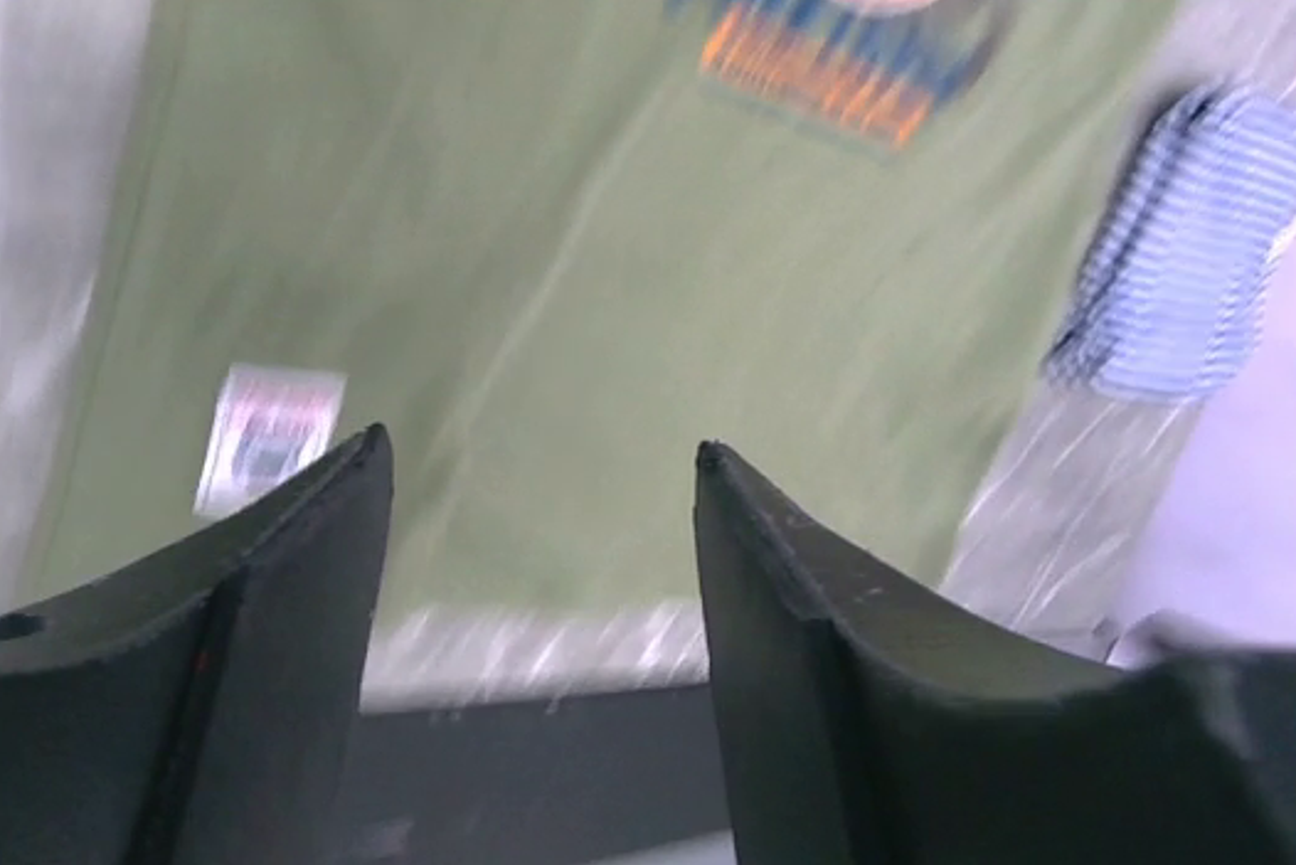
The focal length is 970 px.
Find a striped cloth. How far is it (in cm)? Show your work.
Pixel: (1161, 326)
Edge pixels: (1134, 397), (1251, 91)
Apparent size = sqrt((1251 - 1134)^2 + (397 - 91)^2) = 328 px
True size: about 20.7 cm
Distance = focal length * true size / apparent size = 970 * 20.7 / 328 = 61.2 cm
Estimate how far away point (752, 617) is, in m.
0.097
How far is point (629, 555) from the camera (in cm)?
44.9
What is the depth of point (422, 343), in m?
0.349
